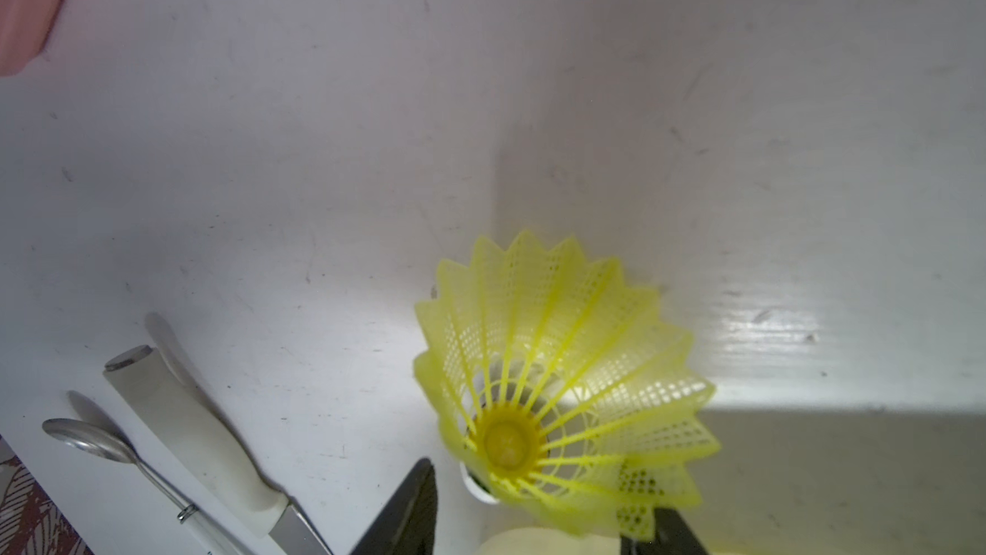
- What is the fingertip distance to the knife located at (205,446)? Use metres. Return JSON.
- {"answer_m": 0.179}
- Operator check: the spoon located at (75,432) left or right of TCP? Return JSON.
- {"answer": "left"}
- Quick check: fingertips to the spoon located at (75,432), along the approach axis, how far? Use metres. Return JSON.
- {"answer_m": 0.093}
